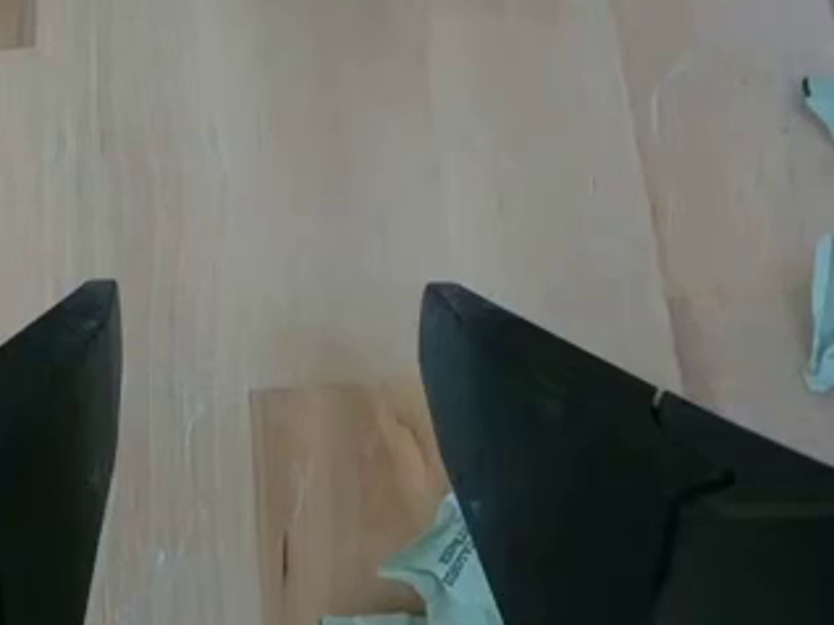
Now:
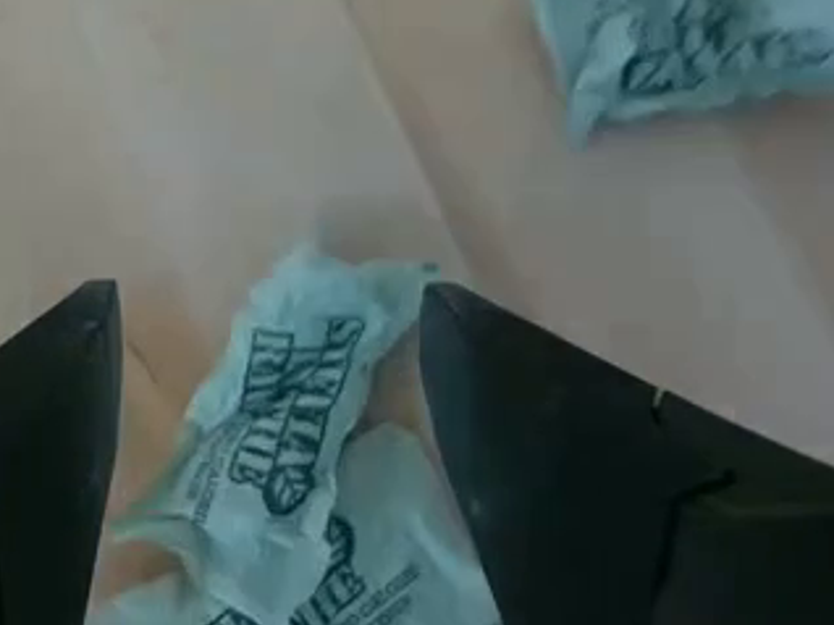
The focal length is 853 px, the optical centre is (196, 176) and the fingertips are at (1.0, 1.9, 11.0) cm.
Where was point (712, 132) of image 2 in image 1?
out of view
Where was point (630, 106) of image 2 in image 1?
out of view
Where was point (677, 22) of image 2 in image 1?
out of view
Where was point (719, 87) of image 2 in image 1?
out of view
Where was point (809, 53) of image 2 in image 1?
out of view
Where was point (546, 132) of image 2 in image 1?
[790, 377]
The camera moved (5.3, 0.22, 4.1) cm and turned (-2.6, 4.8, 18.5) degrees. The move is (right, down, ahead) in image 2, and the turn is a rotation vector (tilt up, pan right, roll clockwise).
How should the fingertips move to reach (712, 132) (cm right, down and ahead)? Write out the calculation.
Match in image 1: out of view, so can't triangulate
Depth by eye ≈ 13.7 cm
Right of the camera = (x − centre x) × depth ÷ focal length = (712 − 196) × 13.7 ÷ 853 = 8.3 cm
Down from the camera = (y − centre y) × depth ÷ focal length = (132 − 176) × 13.7 ÷ 853 = -0.7 cm
From the fingertips = (right, down, depth) − fingertips = (8.3, -0.7, 13.7) − (1.0, 1.9, 11.0) = (7.3, -2.6, 2.7) cm
Would closing now pinch that exact spot? no
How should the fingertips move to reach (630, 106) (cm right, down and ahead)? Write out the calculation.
Match in image 1: out of view, so can't triangulate
Depth by eye ≈ 13.4 cm
Right of the camera = (x − centre x) × depth ÷ focal length = (630 − 196) × 13.4 ÷ 853 = 6.8 cm
Down from the camera = (y − centre y) × depth ÷ focal length = (106 − 176) × 13.4 ÷ 853 = -1.1 cm
From the fingertips = (right, down, depth) − fingertips = (6.8, -1.1, 13.4) − (1.0, 1.9, 11.0) = (5.8, -3.0, 2.4) cm
Would closing now pinch that exact spot? no
